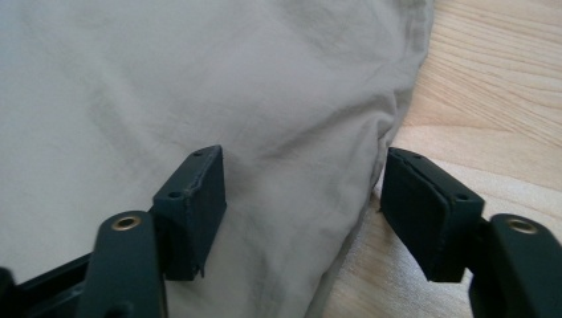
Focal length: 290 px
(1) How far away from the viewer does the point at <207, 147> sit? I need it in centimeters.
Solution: 9.5 cm
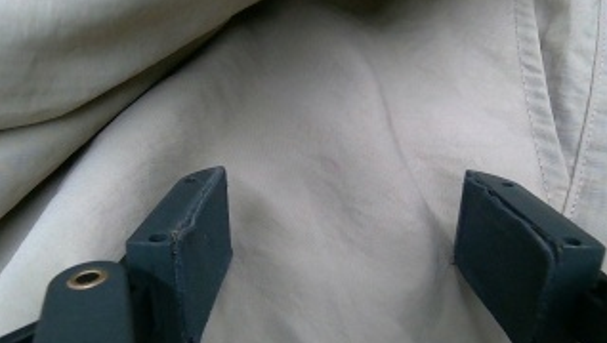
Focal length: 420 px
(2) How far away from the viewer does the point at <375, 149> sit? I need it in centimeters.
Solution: 12.8 cm
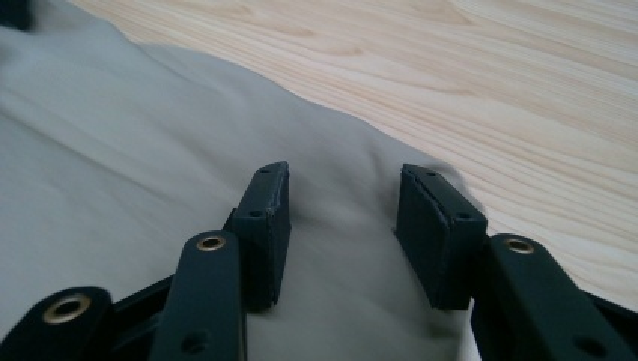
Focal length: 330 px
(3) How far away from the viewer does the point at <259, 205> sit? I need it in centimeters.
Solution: 8.0 cm
